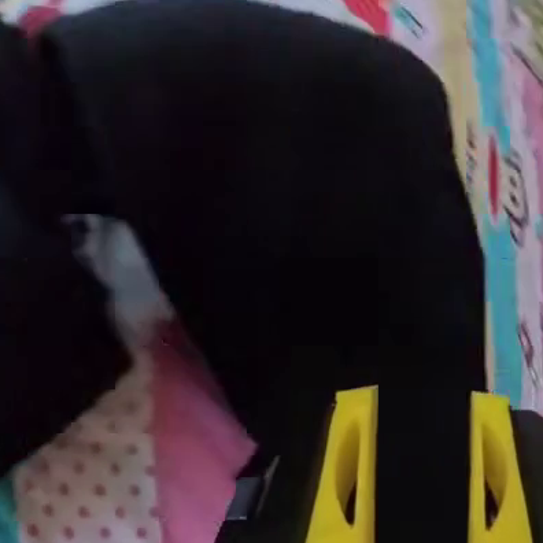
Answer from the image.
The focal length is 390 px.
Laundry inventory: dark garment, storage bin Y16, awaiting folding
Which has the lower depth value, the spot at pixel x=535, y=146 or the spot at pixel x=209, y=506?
spot at pixel x=209, y=506

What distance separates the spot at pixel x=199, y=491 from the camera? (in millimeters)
307

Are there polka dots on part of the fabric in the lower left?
Yes, there are dots.

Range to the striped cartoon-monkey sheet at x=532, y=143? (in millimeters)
770

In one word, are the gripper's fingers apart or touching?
Apart

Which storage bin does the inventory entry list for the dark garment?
The entry lists storage bin Y16.

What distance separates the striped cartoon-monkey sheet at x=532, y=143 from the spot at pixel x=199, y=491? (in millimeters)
949

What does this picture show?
A black piece of cloth lies on a colourful patterned sheet, with two yellow gripper fingers at the bottom of the view.

